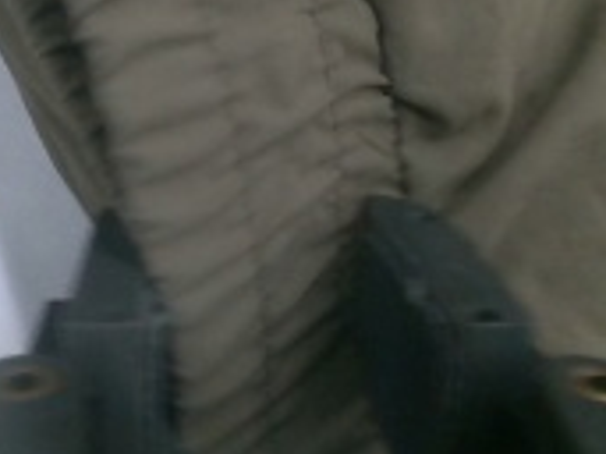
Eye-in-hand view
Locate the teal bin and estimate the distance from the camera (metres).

No teal bin in this image

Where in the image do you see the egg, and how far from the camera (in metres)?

No egg in view

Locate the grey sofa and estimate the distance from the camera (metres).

Not in this picture

Estimate the distance that separates the spot at pixel (189,335) and the gathered elastic cuff at pixel (260,129). (in metres) Number only.

0.024

